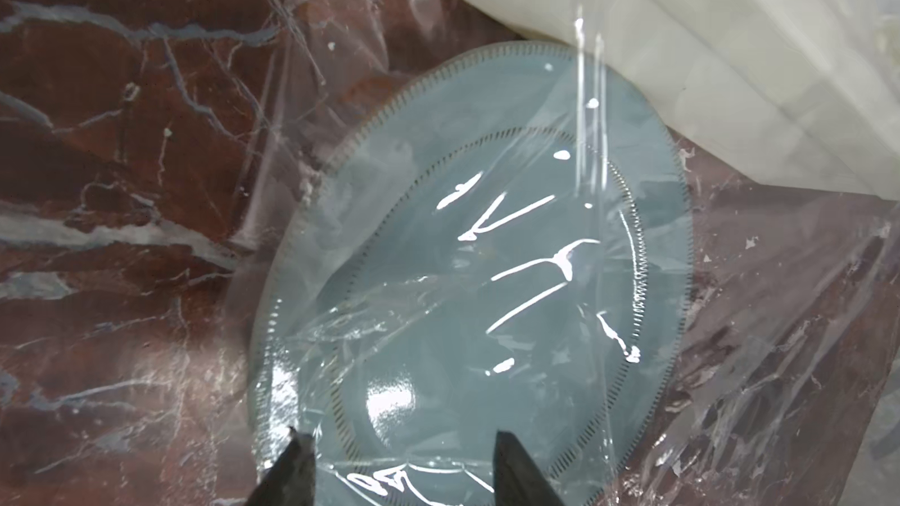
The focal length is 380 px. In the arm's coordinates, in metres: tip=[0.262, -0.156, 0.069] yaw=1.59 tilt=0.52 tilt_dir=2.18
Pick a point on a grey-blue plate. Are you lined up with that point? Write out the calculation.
Grey-blue plate: pixel (475, 301)
Spot straight below the gripper: (346, 360)
Offset right in the image: about 0.056 m
Offset up in the image: about 0.013 m
Image right, in the arm's axes = (cos(yaw), sin(yaw)) = (cos(1.59), sin(1.59)) = (-0.019, 1.000)
Image up, in the arm's axes = (-sin(yaw), cos(yaw)) = (-1.000, -0.019)
Move = offset right * image right + offset up * image up = 0.056 * (-0.019, 1.000) + 0.013 * (-1.000, -0.019) = (-0.014, 0.056) m
Goal = tip + move = (0.262, -0.156) + (-0.014, 0.056) = (0.248, -0.100) m
Distance to move = sqrt((-0.014)^2 + 0.056^2) = 0.058 m
Lined up (within 0.02 m)? 0.058 >= 0.02, so no
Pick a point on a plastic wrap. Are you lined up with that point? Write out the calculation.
Plastic wrap: pixel (512, 263)
Spot straight below the gripper: (346, 360)
Offset right in the image: about 0.074 m
Offset up in the image: about 0.028 m
Image right, in the arm's axes = (cos(yaw), sin(yaw)) = (cos(1.59), sin(1.59)) = (-0.019, 1.000)
Image up, in the arm's axes = (-sin(yaw), cos(yaw)) = (-1.000, -0.019)
Move = offset right * image right + offset up * image up = 0.074 * (-0.019, 1.000) + 0.028 * (-1.000, -0.019) = (-0.029, 0.073) m
Goal = tip + move = (0.262, -0.156) + (-0.029, 0.073) = (0.233, -0.083) m
Distance to move = sqrt((-0.029)^2 + 0.073^2) = 0.079 m
Lined up (within 0.02 m)? 0.079 >= 0.02, so no
